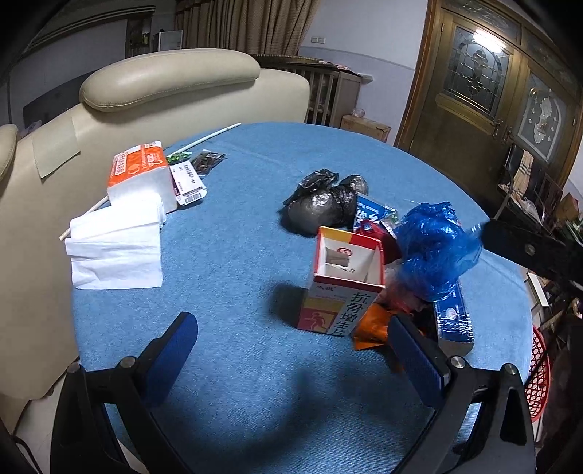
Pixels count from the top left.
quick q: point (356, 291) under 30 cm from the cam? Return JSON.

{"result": true}

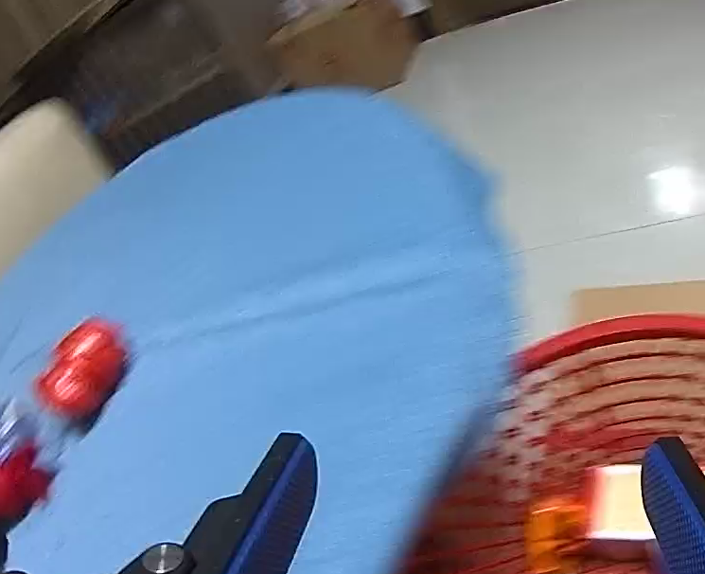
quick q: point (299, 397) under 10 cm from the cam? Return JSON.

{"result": false}

